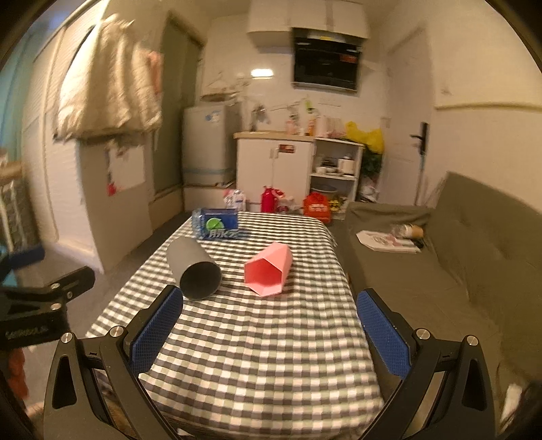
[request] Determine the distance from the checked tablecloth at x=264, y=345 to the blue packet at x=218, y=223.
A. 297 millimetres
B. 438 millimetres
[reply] A.
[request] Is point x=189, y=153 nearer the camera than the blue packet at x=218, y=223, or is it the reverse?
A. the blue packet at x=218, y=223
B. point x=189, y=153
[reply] A.
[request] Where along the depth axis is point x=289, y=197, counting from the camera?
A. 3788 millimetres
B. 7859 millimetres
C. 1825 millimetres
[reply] C.
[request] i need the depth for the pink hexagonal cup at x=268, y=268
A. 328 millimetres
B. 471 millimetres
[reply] A.
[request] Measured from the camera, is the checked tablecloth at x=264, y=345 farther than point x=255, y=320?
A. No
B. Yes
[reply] A.
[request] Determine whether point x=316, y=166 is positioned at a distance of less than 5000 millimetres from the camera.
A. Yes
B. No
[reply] A.
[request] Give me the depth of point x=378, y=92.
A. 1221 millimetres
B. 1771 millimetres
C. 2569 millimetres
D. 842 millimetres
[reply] B.
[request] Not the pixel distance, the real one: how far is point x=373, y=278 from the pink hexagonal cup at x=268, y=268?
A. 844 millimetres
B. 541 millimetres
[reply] B.
